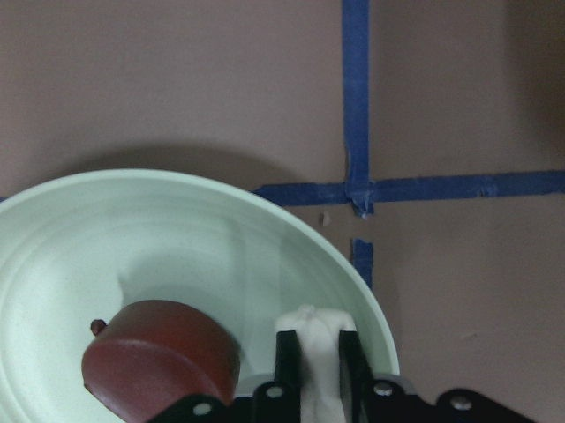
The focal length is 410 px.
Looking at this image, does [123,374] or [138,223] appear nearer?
[123,374]

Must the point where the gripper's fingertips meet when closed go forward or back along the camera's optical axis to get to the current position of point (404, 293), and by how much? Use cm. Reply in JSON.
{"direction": "forward", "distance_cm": 2.4}

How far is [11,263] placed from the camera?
16.8 centimetres

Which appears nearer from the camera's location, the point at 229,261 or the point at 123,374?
the point at 123,374

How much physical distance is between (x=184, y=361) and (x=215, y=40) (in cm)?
12.0

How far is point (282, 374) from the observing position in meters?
0.126

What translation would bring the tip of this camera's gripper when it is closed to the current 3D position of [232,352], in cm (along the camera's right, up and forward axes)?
(-3.5, -0.3, 1.7)

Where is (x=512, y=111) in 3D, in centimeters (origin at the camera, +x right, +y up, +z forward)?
(8.9, 4.0, 15.9)

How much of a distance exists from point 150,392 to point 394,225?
0.380ft

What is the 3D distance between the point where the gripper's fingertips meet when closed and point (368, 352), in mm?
24

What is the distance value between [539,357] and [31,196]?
228mm

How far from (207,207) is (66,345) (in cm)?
9.7

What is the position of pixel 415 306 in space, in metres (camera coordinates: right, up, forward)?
(0.059, -0.042, 0.186)

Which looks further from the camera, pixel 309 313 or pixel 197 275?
pixel 197 275

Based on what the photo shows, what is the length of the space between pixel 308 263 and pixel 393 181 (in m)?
0.049

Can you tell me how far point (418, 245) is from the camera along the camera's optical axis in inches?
6.97

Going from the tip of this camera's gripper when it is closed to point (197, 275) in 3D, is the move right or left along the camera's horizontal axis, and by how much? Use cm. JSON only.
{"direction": "left", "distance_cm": 5.0}

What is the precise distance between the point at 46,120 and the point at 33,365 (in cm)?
11.3

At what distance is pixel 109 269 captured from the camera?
0.576 feet

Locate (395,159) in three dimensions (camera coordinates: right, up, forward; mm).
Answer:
(45, 22, 166)

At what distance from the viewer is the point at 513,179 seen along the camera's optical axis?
0.551ft

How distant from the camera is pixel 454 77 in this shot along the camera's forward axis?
6.13 inches

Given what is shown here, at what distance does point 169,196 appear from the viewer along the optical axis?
158 millimetres

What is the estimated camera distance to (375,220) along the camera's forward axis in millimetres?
174

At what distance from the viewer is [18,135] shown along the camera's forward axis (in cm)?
16.4
